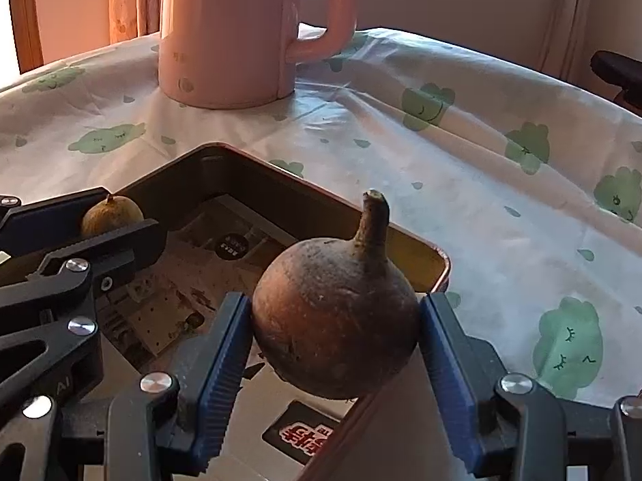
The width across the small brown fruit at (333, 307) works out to 0.04m.
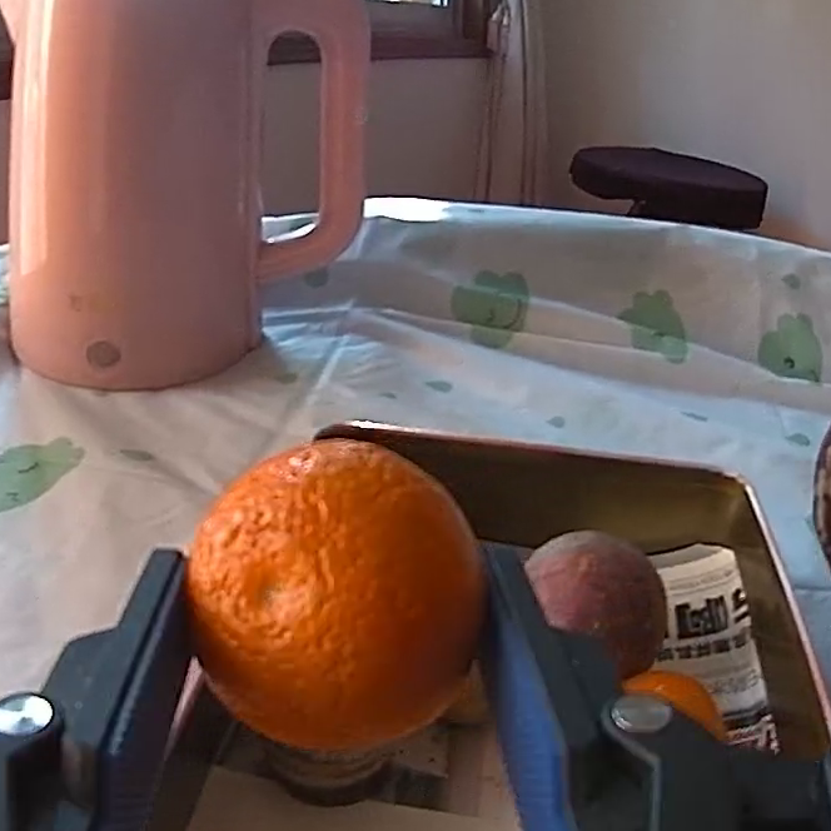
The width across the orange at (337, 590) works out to 0.04m.
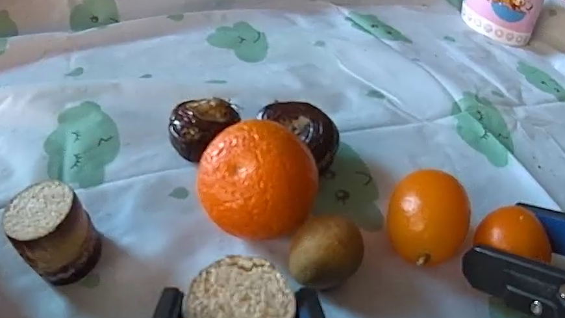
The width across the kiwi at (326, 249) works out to 0.03m.
